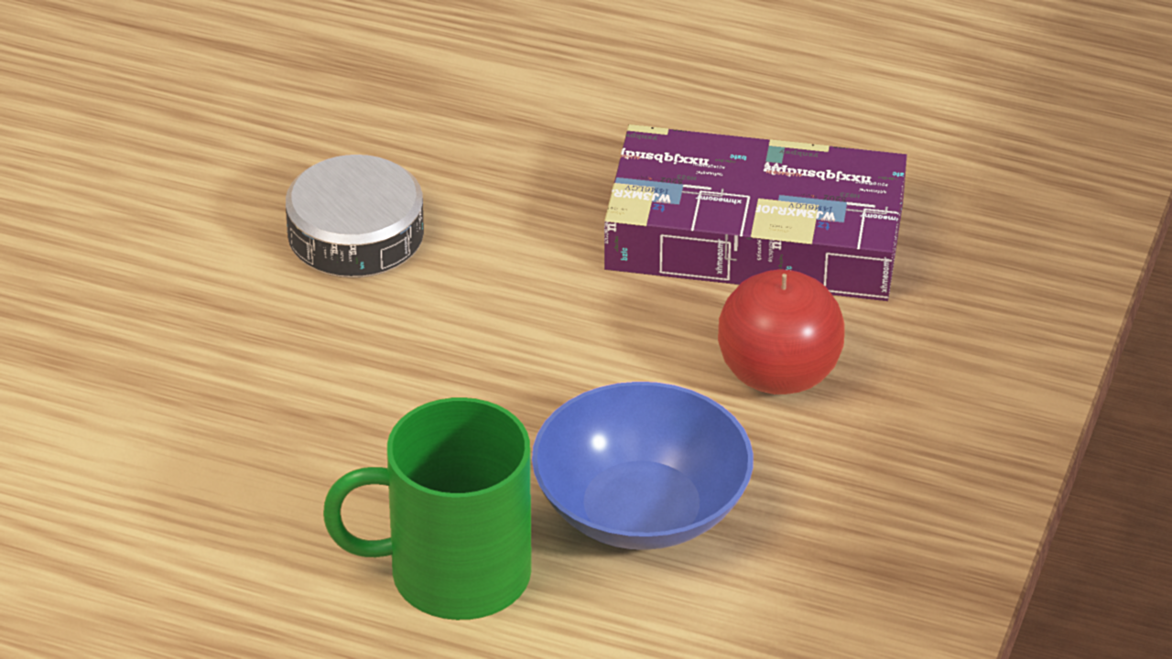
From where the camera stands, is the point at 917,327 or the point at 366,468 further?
the point at 917,327

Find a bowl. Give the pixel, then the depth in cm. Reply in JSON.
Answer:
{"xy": [642, 463], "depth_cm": 207.0}

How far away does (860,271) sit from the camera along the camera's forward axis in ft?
7.113

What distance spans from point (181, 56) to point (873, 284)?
50.5cm

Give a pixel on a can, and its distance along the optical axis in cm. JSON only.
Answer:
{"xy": [354, 216], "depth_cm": 218.5}

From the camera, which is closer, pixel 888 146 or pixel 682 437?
pixel 682 437

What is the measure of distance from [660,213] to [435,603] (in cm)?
32.7

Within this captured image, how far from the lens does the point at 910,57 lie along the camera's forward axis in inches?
92.97

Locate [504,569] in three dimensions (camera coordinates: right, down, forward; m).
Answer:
(-0.045, 0.133, 1.968)

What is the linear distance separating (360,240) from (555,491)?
23.8 centimetres

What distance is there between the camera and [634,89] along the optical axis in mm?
2335

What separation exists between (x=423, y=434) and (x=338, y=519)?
2.65 inches

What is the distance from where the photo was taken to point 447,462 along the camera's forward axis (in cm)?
200.5

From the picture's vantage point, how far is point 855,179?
2203 mm

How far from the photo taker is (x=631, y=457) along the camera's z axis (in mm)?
2071

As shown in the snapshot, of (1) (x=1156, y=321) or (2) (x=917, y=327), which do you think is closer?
(2) (x=917, y=327)

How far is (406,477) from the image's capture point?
192.9 centimetres

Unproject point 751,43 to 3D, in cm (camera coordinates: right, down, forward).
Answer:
(11.0, -19.1, 237.2)

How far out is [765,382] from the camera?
2.089 metres
